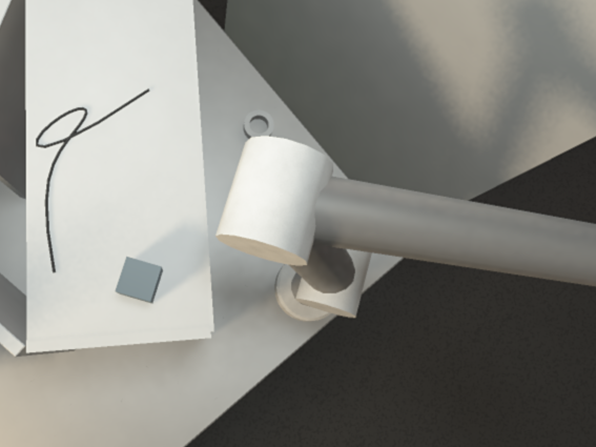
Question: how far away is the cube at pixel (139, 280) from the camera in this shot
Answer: About 60.5 cm.

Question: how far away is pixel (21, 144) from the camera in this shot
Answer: About 83.9 cm.

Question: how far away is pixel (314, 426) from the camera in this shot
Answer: About 182.8 cm.

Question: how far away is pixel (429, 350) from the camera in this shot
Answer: About 192.6 cm.

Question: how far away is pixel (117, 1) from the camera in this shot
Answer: About 69.2 cm.

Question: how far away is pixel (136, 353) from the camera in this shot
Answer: About 93.1 cm.

